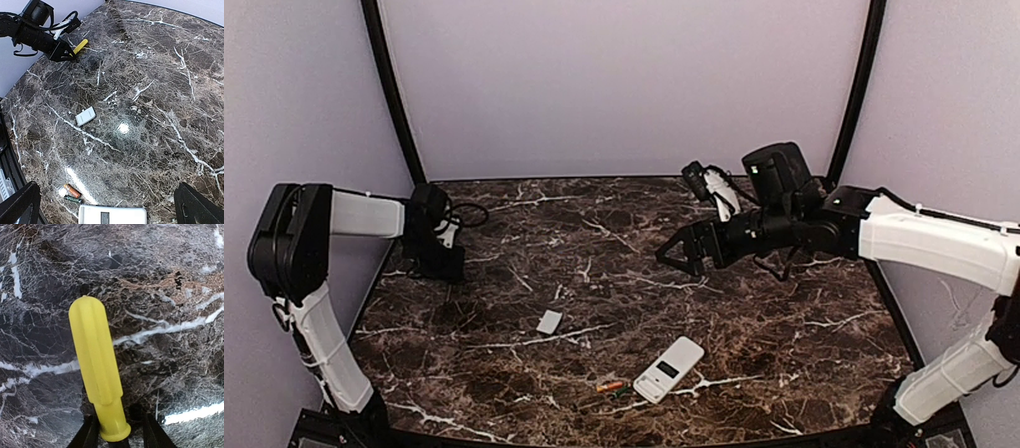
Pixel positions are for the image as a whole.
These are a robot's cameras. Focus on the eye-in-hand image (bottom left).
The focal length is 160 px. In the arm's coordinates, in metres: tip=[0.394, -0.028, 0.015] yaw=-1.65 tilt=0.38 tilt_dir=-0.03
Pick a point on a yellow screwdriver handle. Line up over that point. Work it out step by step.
Yellow screwdriver handle: at (95, 373)
Going straight down, the gripper lands at: (120, 421)
Offset right in the image ~ -0.011 m
Offset up in the image ~ 0.037 m
Image right, in the arm's axes = (cos(yaw), sin(yaw)) = (cos(-1.65), sin(-1.65)) = (-0.079, -0.997)
Image up, in the arm's axes = (-sin(yaw), cos(yaw)) = (0.997, -0.079)
Move = offset right * image right + offset up * image up = -0.011 * (-0.079, -0.997) + 0.037 * (0.997, -0.079) = (0.038, 0.008) m
New position = tip + move = (0.394, -0.028) + (0.038, 0.008) = (0.432, -0.020) m
Distance to move = sqrt(0.038**2 + 0.008**2) = 0.039 m
Lined up already (within 0.02 m)? 0.039 >= 0.02, so no
